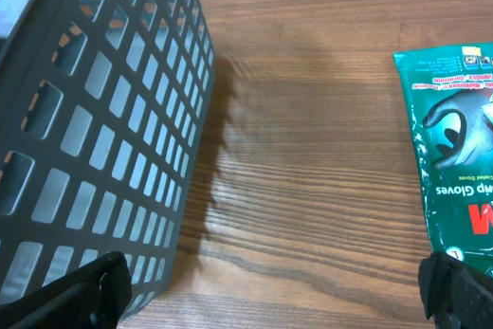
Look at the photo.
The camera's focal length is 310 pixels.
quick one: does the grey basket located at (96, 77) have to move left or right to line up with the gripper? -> right
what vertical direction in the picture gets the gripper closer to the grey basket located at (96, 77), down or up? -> up
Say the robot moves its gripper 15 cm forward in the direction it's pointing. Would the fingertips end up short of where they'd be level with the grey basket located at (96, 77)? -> No
